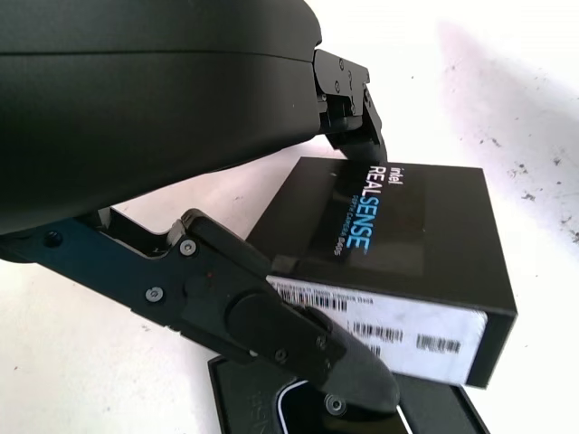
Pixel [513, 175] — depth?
Its depth is about 0.207 m.
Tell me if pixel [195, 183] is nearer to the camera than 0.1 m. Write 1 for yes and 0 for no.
0
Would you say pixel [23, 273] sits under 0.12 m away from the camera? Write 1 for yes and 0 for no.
0
